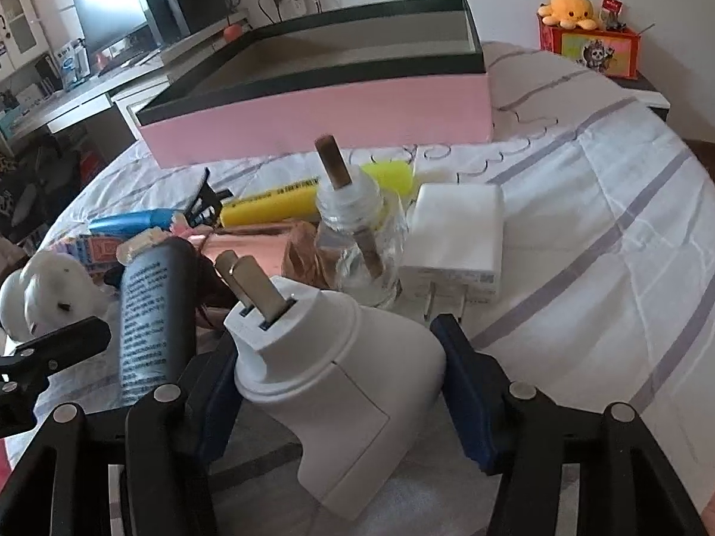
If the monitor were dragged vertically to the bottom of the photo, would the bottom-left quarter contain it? Yes.
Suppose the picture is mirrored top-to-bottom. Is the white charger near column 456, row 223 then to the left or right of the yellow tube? Right.
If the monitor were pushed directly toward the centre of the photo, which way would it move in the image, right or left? Right.
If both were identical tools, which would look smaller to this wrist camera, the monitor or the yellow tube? The monitor.
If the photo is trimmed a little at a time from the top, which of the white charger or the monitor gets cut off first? The monitor.
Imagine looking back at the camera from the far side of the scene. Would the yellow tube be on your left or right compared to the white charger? Right.
